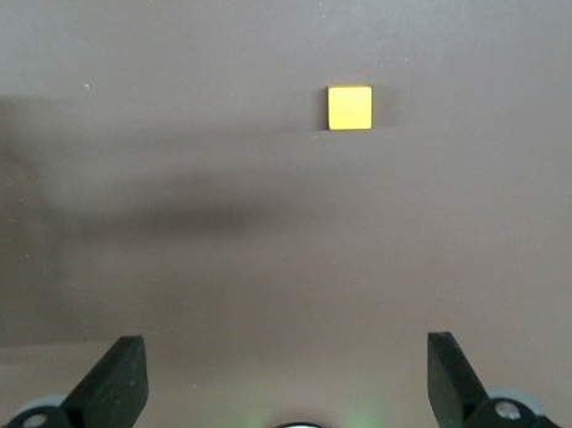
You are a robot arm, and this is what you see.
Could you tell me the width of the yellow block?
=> 5.2 centimetres
